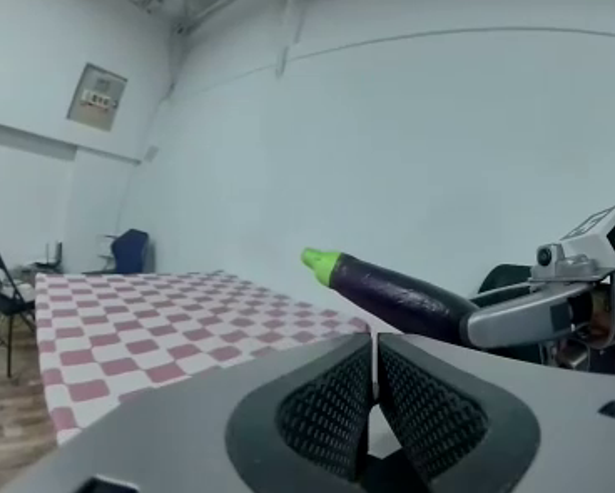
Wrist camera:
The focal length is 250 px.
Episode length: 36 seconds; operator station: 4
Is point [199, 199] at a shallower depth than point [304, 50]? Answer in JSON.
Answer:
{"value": false}
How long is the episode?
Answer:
36 seconds
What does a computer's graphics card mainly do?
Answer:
Renders images for display
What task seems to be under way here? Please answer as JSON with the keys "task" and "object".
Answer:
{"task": "holding or handing over", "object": "toy eggplant"}
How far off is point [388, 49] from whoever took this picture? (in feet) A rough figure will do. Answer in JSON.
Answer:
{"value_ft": 3}
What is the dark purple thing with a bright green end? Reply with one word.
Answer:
Eggplant
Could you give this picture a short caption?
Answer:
Robot grippers at a checkered table
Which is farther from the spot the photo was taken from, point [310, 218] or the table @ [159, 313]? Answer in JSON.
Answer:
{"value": "point [310, 218]"}
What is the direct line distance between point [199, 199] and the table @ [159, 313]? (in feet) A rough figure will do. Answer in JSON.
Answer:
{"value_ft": 3}
